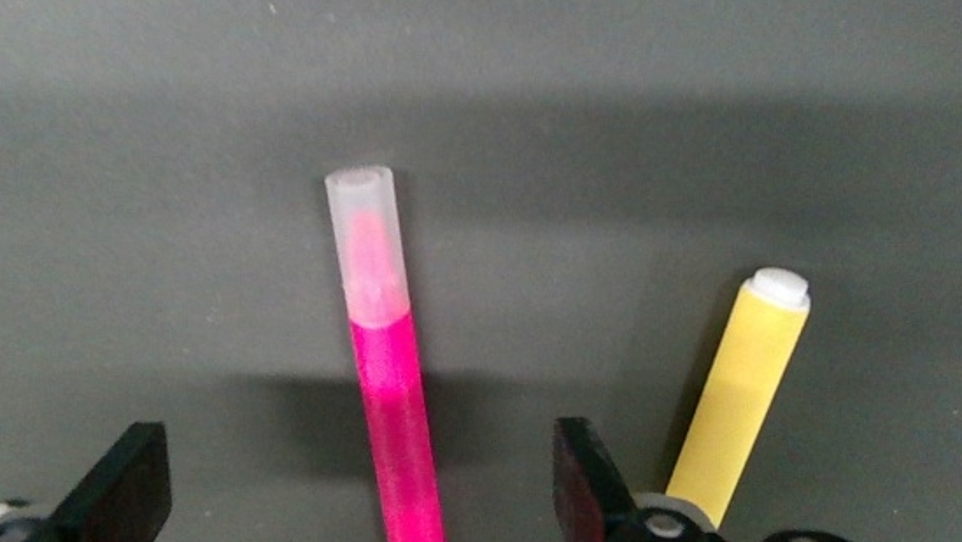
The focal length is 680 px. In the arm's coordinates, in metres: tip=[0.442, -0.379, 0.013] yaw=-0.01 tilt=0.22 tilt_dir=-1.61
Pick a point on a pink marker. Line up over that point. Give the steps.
Pink marker: at (360, 193)
Where the gripper would land: (367, 429)
Error right in the picture ~ 0.001 m
Error up in the picture ~ 0.065 m
Picture right, in the arm's axes = (cos(yaw), sin(yaw)) = (cos(-0.01), sin(-0.01)) = (1.000, -0.010)
Picture up, in the arm's axes = (-sin(yaw), cos(yaw)) = (0.010, 1.000)
Move = error right * picture right + error up * picture up = 0.001 * (1.000, -0.010) + 0.065 * (0.010, 1.000) = (0.002, 0.065) m
Target = tip + move = (0.442, -0.379) + (0.002, 0.065) = (0.444, -0.314) m
Length of the move = sqrt(0.002**2 + 0.065**2) = 0.065 m
Lined up already (within 0.02 m)? 0.065 >= 0.02, so no
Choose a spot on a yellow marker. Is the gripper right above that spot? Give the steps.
Yellow marker: at (773, 302)
Where the gripper would land: (367, 429)
Error right in the picture ~ 0.099 m
Error up in the picture ~ 0.037 m
Picture right, in the arm's axes = (cos(yaw), sin(yaw)) = (cos(-0.01), sin(-0.01)) = (1.000, -0.010)
Picture up, in the arm's axes = (-sin(yaw), cos(yaw)) = (0.010, 1.000)
Move = error right * picture right + error up * picture up = 0.099 * (1.000, -0.010) + 0.037 * (0.010, 1.000) = (0.099, 0.036) m
Target = tip + move = (0.442, -0.379) + (0.099, 0.036) = (0.541, -0.343) m
Length of the move = sqrt(0.099**2 + 0.036**2) = 0.105 m
Lined up (within 0.02 m)? 0.105 >= 0.02, so no
